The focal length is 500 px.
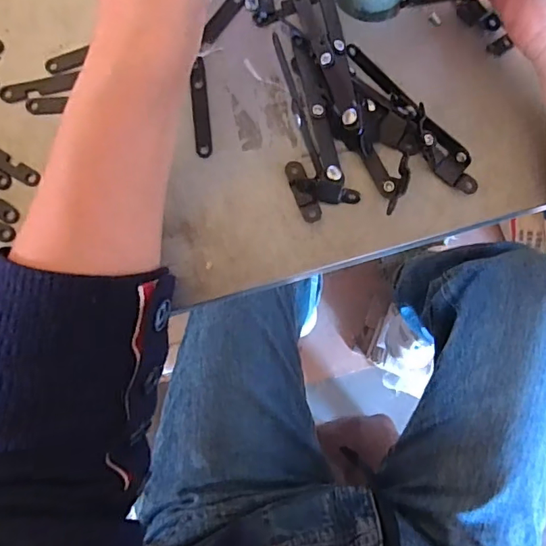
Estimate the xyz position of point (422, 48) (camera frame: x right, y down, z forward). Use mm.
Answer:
(85, -127, 271)

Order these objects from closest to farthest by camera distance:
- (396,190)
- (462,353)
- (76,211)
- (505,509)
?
(76,211) → (396,190) → (505,509) → (462,353)

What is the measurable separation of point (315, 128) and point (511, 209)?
0.116 metres

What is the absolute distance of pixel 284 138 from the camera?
0.881ft

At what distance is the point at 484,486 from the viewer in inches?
17.19

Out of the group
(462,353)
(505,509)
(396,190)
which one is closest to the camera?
(396,190)

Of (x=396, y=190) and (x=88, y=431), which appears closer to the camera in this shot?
(x=88, y=431)

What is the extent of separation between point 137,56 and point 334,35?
0.404 feet

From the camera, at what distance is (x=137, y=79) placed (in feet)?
0.619

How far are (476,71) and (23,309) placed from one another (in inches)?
10.03

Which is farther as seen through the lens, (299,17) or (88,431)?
(299,17)

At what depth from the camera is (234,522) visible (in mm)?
453

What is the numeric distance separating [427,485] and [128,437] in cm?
33.8

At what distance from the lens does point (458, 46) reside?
27.0 cm

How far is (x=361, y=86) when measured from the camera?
263mm

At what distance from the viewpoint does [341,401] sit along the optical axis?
106.4 centimetres

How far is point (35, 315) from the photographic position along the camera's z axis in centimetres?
20.6

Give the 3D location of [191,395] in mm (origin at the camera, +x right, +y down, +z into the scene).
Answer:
(-78, 122, 519)

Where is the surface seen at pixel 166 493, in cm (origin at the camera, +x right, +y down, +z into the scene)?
(-9.4, 20.3, 48.2)

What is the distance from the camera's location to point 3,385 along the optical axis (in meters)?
0.210

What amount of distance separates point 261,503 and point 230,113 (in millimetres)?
353

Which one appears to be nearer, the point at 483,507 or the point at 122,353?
the point at 122,353

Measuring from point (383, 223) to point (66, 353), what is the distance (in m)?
0.160
